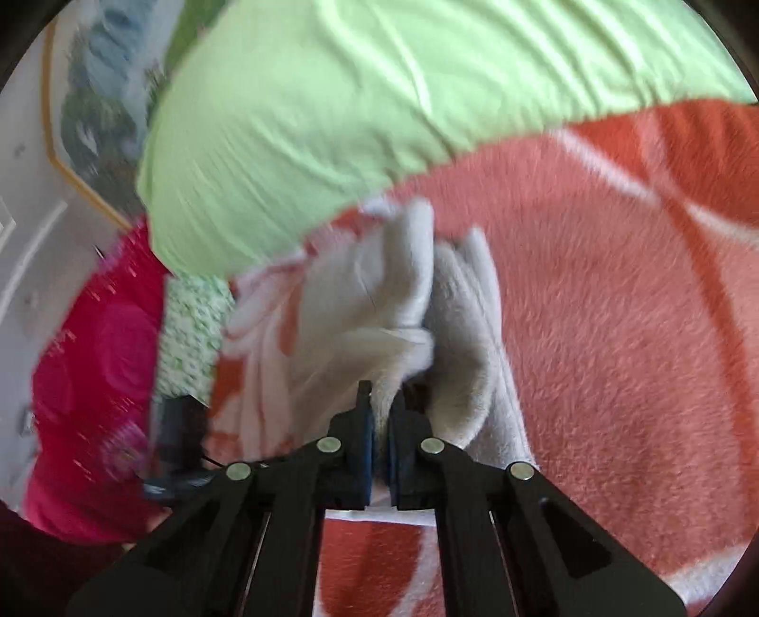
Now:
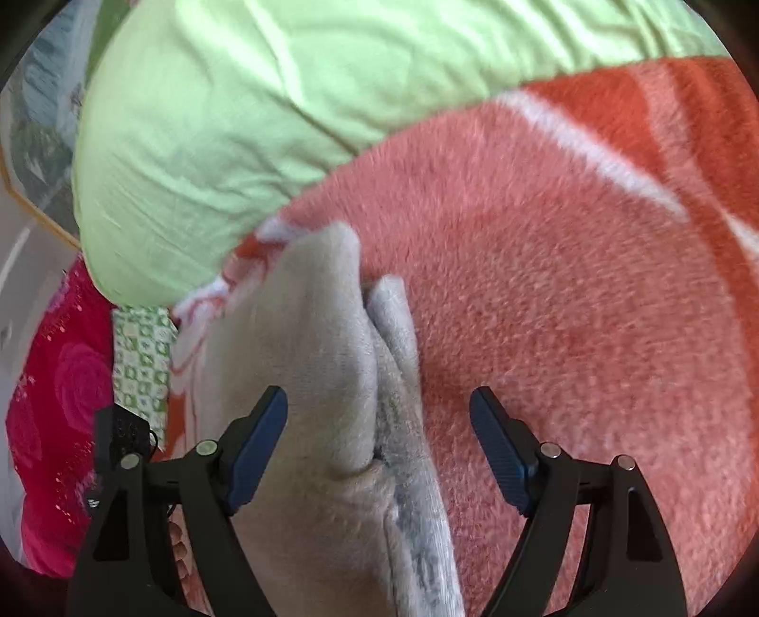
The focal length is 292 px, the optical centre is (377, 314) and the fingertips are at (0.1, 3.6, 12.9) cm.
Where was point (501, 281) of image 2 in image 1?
[550, 239]
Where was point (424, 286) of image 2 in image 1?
[501, 244]
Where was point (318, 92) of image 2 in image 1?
[442, 111]
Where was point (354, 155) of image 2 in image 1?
[453, 159]
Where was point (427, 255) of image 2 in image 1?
[501, 226]
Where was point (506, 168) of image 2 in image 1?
[552, 175]
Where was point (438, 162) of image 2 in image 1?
[511, 168]
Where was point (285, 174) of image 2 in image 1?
[400, 163]
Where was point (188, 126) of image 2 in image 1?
[331, 111]
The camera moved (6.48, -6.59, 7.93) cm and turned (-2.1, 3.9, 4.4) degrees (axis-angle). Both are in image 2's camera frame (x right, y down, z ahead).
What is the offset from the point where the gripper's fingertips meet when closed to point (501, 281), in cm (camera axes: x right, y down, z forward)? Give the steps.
Match in image 1: (550, 239)
Lens distortion: too large to triangulate
Depth ≈ 13.6 cm
Right of the camera ≈ 6.2 cm
Down from the camera ≈ -1.7 cm
Offset = (right, down, depth) - fingertips = (6.2, -1.7, 13.6) - (0.1, 3.6, 12.9) = (6.1, -5.3, 0.7) cm
If I closed now, would that point be between the fingertips? no
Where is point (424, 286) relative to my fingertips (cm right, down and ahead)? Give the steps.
Match in image 1: (501, 244)
Lens distortion: too large to triangulate
Depth ≈ 17.5 cm
Right of the camera = (x - centre x) × depth / focal length = (424 - 377) × 17.5 / 292 = 2.8 cm
Down from the camera = (y - centre y) × depth / focal length = (286 - 314) × 17.5 / 292 = -1.7 cm
Offset = (right, down, depth) - fingertips = (2.8, -1.7, 17.5) - (0.1, 3.6, 12.9) = (2.7, -5.3, 4.6) cm
If I closed now, would that point be between the fingertips? no
